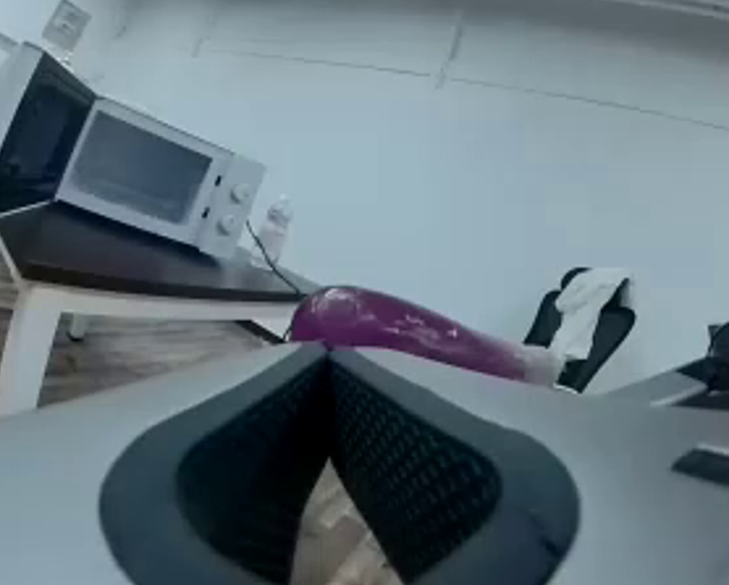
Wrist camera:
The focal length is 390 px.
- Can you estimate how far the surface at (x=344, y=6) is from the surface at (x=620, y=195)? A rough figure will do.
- 2.5 m
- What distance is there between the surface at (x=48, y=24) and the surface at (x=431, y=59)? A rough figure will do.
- 4.3 m
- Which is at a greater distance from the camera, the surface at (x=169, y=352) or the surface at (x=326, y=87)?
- the surface at (x=326, y=87)
